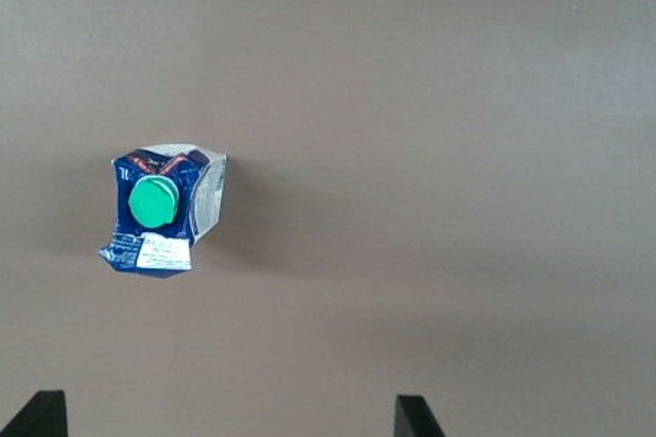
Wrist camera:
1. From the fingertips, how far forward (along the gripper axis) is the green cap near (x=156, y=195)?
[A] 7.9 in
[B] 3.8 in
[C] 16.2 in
[A] 7.9 in
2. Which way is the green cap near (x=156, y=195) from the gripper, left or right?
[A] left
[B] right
[A] left
